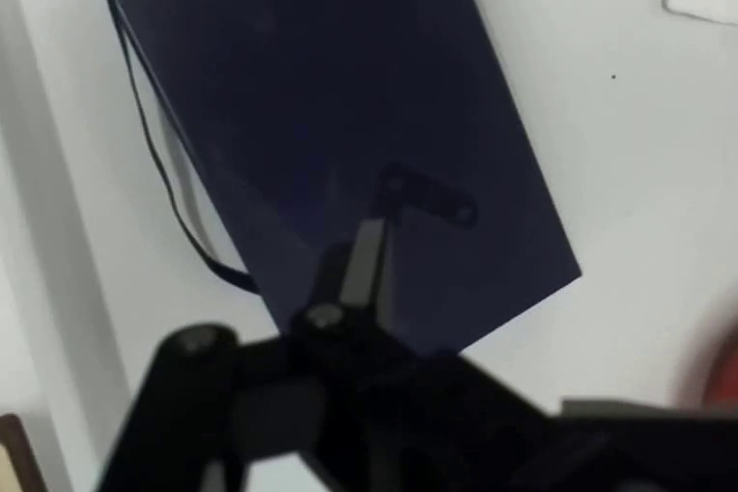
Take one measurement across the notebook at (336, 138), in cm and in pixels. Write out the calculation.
Physical span ≈ 14.0 cm
Edge pixels: (206, 189), (503, 75)
Span in the image = √((503 - 206)² + (189 - 75)²) = 318 px
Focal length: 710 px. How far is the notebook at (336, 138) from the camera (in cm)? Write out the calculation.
Distance from the camera = focal length · physical span / span in the image = 710 · 14.0 / 318 = 31.3 cm
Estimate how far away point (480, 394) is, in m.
0.091
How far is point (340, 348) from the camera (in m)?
0.108
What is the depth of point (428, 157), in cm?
31.8
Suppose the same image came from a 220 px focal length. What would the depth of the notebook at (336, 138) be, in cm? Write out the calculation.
Distance from the camera = focal length · physical span / span in the image = 220 · 14.0 / 318 = 9.7 cm
